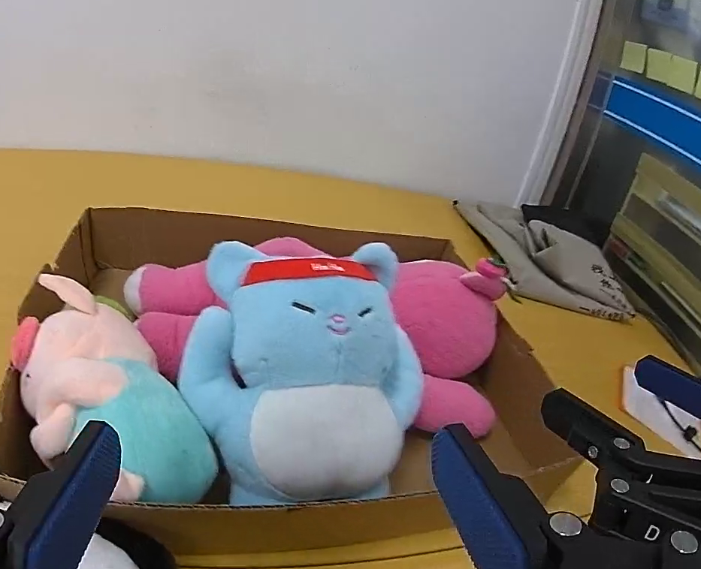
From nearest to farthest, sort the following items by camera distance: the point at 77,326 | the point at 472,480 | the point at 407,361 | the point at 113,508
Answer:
the point at 472,480 < the point at 113,508 < the point at 77,326 < the point at 407,361

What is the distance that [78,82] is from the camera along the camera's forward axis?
720 mm

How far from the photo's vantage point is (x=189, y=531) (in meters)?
0.23

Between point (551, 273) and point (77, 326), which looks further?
point (551, 273)

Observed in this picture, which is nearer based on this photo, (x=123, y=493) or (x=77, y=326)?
(x=123, y=493)

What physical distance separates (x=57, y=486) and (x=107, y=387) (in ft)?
0.57

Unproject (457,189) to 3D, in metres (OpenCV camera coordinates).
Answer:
(0.262, -0.228, 1.085)

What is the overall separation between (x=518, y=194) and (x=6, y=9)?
1.25m

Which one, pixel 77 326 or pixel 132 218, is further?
pixel 132 218

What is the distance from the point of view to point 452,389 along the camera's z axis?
412 millimetres

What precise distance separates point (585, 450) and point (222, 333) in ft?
0.75

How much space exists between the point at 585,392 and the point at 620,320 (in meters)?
0.32

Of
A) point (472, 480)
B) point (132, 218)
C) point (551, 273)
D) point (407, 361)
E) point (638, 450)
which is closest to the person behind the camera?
point (472, 480)

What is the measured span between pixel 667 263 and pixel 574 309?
329mm

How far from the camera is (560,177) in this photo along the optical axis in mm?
1099

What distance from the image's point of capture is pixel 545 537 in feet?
0.25

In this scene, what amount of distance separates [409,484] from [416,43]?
2.741 feet

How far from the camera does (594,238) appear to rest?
1.02 m

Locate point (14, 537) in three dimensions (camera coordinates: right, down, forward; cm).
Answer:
(-5.9, 4.7, 5.8)

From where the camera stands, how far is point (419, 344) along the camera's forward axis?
1.377ft

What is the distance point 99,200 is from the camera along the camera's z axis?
25.24 inches

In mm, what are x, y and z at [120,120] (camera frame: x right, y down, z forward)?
(-442, -332, 790)

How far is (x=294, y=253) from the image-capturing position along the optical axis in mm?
396
